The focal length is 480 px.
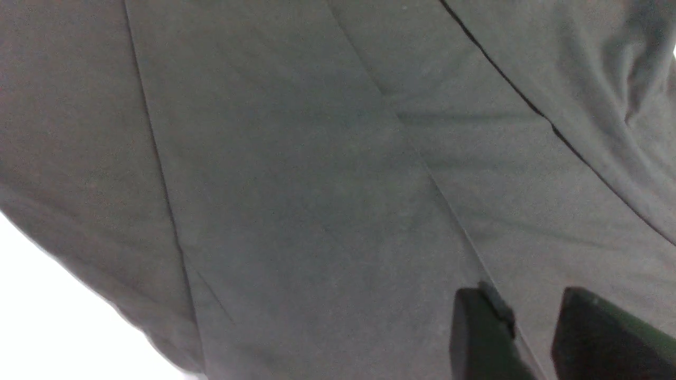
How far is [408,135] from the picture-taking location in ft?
1.163

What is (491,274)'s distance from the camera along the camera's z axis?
0.336 m

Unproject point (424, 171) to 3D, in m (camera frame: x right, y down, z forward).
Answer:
(0.056, -0.020, 0.348)

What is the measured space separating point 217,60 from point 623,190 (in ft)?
1.052

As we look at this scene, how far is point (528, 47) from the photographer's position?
39.1cm

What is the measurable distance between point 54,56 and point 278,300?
0.225 meters

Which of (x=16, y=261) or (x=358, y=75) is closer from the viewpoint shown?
(x=16, y=261)

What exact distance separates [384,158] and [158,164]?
0.155 m

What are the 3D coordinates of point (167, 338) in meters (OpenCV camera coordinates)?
(-0.109, 0.084, 0.291)

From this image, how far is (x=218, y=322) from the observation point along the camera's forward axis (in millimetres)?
298

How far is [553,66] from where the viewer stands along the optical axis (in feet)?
1.277

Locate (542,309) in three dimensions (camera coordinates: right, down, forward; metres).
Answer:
(0.135, 0.077, 0.335)

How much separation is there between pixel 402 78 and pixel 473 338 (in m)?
0.302

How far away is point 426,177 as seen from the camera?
34.8cm

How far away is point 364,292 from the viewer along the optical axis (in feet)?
1.042

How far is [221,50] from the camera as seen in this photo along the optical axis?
349mm

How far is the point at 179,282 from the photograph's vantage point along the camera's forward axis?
0.990 ft

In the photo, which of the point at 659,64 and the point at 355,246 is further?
the point at 659,64

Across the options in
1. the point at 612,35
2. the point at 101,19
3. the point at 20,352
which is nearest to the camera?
the point at 20,352

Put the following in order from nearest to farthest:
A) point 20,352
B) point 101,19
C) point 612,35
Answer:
point 20,352 < point 101,19 < point 612,35

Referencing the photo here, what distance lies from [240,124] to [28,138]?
0.133m

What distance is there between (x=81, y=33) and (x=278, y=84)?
0.139m

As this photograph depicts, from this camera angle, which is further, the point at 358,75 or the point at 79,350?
the point at 358,75
